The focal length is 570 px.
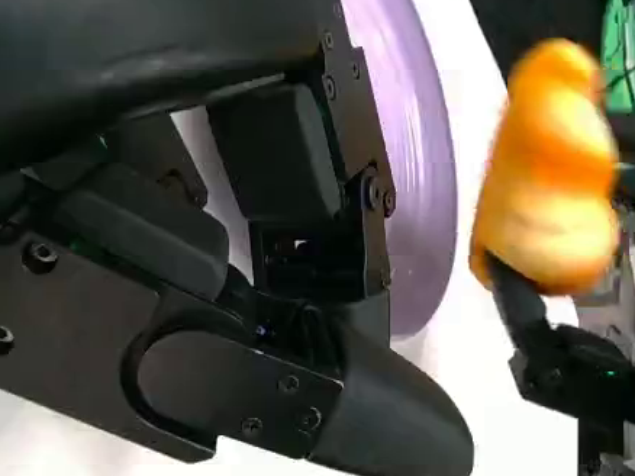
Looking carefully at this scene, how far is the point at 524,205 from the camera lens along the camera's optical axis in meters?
0.171

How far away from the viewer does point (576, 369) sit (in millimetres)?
190

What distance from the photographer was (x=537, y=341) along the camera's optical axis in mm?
194

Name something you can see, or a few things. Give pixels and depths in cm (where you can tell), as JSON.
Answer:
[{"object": "plate", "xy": [402, 137]}, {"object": "bun", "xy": [551, 187], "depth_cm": 16.5}]

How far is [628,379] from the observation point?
0.185 metres

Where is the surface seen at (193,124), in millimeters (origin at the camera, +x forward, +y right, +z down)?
(192, -42, -39)

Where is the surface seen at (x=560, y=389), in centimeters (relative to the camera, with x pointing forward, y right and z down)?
(19.3, 8.2, 5.1)

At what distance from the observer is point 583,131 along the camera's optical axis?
15.6 cm

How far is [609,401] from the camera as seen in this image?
0.187 m

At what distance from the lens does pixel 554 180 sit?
16.4cm

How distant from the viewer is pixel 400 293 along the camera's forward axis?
26.8cm
